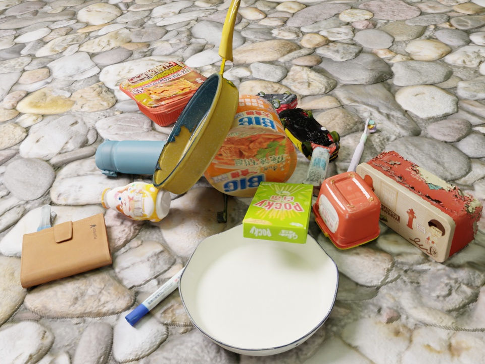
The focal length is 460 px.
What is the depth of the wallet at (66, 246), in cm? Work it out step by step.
Opposite edges: (20, 265), (108, 239)
Physical span ≈ 14.1 cm
Span in pixels = √((108 − 20)² + (265 − 239)²) = 92 px
Depth = focal length × physical span / span in pixels = 460 × 14.1 / 92 = 70.5 cm
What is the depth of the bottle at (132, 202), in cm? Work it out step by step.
Opposite edges: (101, 196), (170, 204)
Physical span ≈ 11.3 cm
Span in pixels = √((170 − 101)² + (204 − 196)²) = 69 px
Depth = focal length × physical span / span in pixels = 460 × 11.3 / 69 = 75.3 cm
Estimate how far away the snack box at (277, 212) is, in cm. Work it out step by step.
Opposite edges: (243, 219), (309, 219)
Physical span ≈ 9.7 cm
Span in pixels = 309 − 243 = 66 px
Depth = focal length × physical span / span in pixels = 460 × 9.7 / 66 = 67.6 cm
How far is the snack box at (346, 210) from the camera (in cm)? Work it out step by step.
Opposite edges: (346, 172), (346, 249)
Physical span ≈ 11.1 cm
Span in pixels = 249 − 172 = 77 px
Depth = focal length × physical span / span in pixels = 460 × 11.1 / 77 = 66.3 cm
